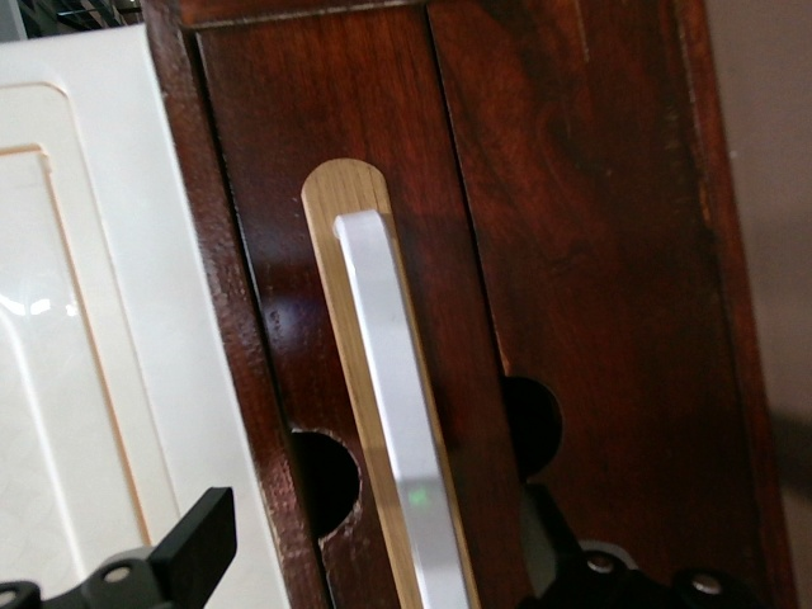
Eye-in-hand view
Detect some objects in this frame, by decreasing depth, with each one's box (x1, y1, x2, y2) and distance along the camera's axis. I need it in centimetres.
1. dark wooden cabinet: [146, 0, 794, 608]; 18.1 cm
2. white handle: [334, 211, 469, 609]; 14.4 cm

